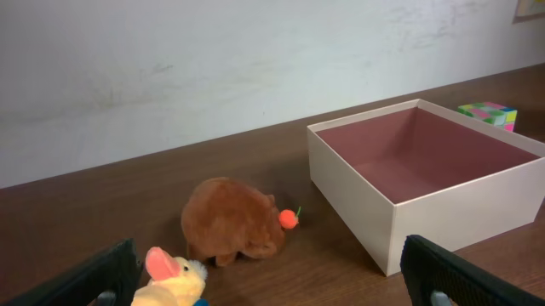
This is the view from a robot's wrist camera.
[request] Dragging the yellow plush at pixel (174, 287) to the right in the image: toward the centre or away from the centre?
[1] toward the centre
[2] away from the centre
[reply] [1] toward the centre
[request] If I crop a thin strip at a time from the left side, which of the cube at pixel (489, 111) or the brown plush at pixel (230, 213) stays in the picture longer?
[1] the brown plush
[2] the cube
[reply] [2] the cube
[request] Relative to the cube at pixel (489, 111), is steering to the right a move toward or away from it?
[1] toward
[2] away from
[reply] [1] toward
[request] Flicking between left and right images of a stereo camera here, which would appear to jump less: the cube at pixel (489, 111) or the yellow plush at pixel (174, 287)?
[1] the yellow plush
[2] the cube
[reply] [2] the cube
